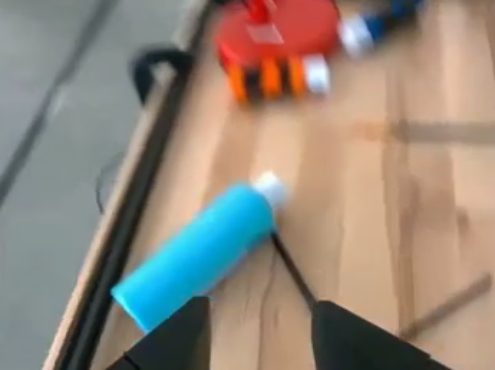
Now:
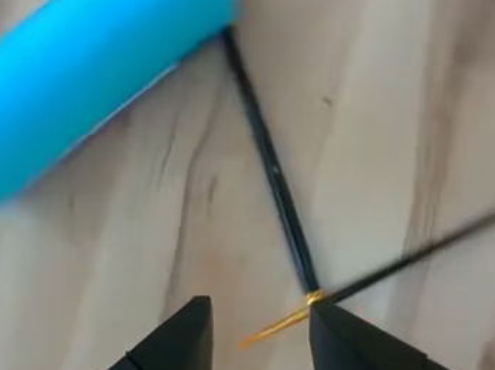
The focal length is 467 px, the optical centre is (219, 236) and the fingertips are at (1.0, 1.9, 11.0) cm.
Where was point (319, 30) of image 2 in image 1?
[323, 228]
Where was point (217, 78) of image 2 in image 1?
[271, 259]
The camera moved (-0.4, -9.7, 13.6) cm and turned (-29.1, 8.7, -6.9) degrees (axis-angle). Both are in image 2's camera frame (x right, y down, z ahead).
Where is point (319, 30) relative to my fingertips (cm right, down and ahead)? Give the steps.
Same point in image 1: (323, 228)
Lens distortion: small
Corrected for the turn = (323, 228) rotated by (29.1, -8.7, 6.9) degrees = (275, -20)
Shift in y = -20 − 30 = -50 px
Pixels from centre = -20 − 236 = -256 px
Depth = (focal length × move down − pixels from centre × move ahead) / shift = (467 × (-9.7) − (-256) × 13.6) / (-50) = (-4529.9 − (-3481.6)) / (-50) = -1048.3 / (-50) = 21.0 cm
Right of the camera = (x − centre x) × depth / focal length = (319 − 219) × 21.0 / 467 = 4.5 cm
Down from the camera = (y − centre y) × depth / focal length = (30 − 236) × 21.0 / 467 = -9.3 cm
From the fingertips = (right, down, depth) − fingertips = (4.5, -9.3, 21.0) − (1.0, 1.9, 11.0) = (3.5, -11.2, 10.0) cm
Between the fingers? no
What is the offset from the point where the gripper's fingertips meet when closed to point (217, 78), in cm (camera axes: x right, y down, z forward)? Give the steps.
Same point in image 1: (271, 259)
Lens distortion: small
Corrected for the turn = (271, 259) rotated by (29.1, -8.7, 6.9) degrees = (212, 9)
Shift in y = 9 − 78 = -69 px
Pixels from centre = 9 − 236 = -227 px
Depth = (focal length × move down − pixels from centre × move ahead) / shift = (467 × (-9.7) − (-227) × 13.6) / (-69) = (-4529.9 − (-3087.2)) / (-69) = -1442.7 / (-69) = 20.9 cm
Right of the camera = (x − centre x) × depth / focal length = (217 − 219) × 20.9 / 467 = -0.1 cm
Down from the camera = (y − centre y) × depth / focal length = (78 − 236) × 20.9 / 467 = -7.1 cm
From the fingertips = (right, down, depth) − fingertips = (-0.1, -7.1, 20.9) − (1.0, 1.9, 11.0) = (-1.1, -9.0, 9.9) cm
Between the fingers? no
